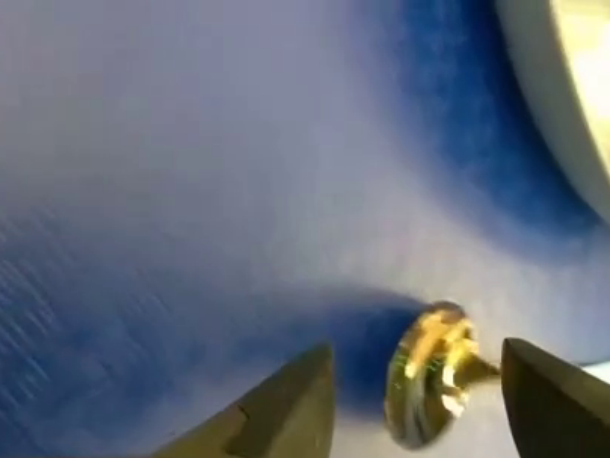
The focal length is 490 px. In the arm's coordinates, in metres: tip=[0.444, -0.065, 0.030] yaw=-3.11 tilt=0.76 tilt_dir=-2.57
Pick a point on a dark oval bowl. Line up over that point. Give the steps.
Dark oval bowl: at (428, 380)
Going straight down, the gripper lands at: (340, 349)
Error right in the picture ≈ 0.016 m
Error up in the picture ≈ -0.008 m
Picture right, in the arm's axes = (cos(yaw), sin(yaw)) = (cos(-3.11), sin(-3.11)) = (-1.000, -0.032)
Picture up, in the arm's axes = (-sin(yaw), cos(yaw)) = (0.032, -1.000)
Move = error right × picture right + error up × picture up = 0.016 × (-1.000, -0.032) + (-0.008) × (0.032, -1.000) = (-0.016, 0.007) m
Goal = tip + move = (0.444, -0.065) + (-0.016, 0.007) = (0.428, -0.058) m
Distance to move = √((-0.016)² + 0.007²) = 0.017 m
Lined up before moving (within 0.02 m)? 0.017 < 0.02, so yes
